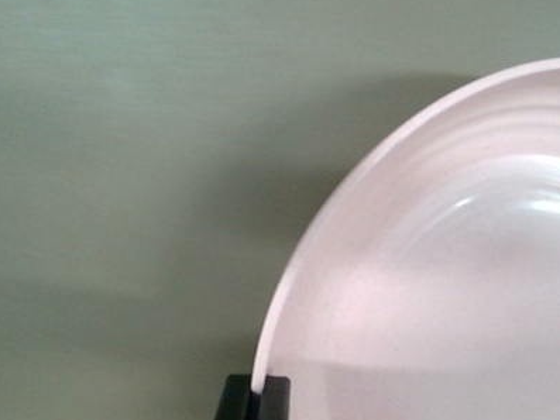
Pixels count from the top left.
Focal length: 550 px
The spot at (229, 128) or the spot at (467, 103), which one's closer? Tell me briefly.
The spot at (467, 103).
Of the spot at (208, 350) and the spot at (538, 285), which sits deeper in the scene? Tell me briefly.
Probably the spot at (208, 350).
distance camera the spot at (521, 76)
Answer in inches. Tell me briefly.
About 6.0 inches from the camera.
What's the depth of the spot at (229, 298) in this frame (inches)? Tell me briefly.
8.9 inches from the camera.
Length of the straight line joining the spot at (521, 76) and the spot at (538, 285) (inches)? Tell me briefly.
They're about 2.9 inches apart.
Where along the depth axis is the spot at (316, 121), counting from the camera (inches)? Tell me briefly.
8.4 inches, roughly.
